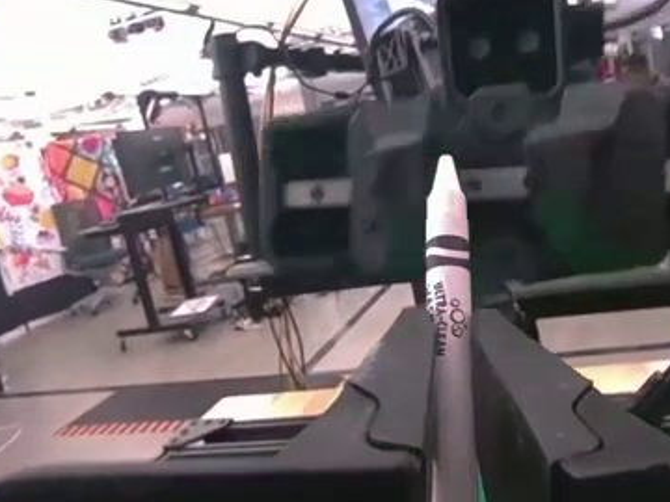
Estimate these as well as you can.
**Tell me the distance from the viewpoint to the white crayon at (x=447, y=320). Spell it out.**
ten centimetres

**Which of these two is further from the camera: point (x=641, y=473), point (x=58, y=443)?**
point (x=58, y=443)

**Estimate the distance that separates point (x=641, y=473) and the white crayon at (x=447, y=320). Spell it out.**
five centimetres

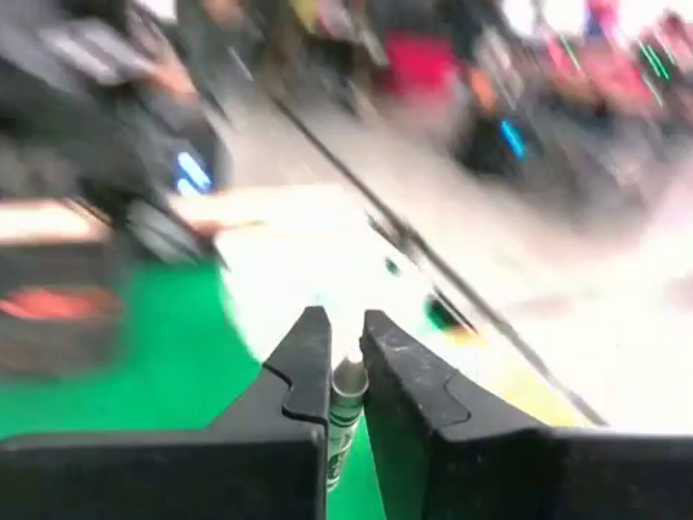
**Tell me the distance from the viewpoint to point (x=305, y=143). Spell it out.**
three hundred fifty-nine centimetres

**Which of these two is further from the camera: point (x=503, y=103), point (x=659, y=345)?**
point (x=503, y=103)

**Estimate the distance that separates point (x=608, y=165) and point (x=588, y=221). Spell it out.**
forty-two centimetres

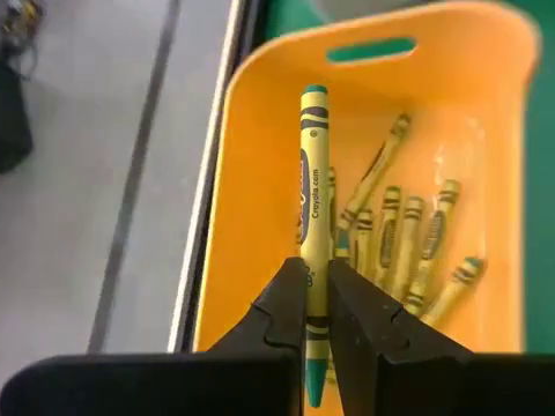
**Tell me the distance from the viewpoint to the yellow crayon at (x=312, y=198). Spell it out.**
eleven centimetres

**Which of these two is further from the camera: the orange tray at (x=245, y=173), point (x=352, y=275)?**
the orange tray at (x=245, y=173)

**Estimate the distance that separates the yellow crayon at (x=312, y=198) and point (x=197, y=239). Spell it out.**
nineteen centimetres

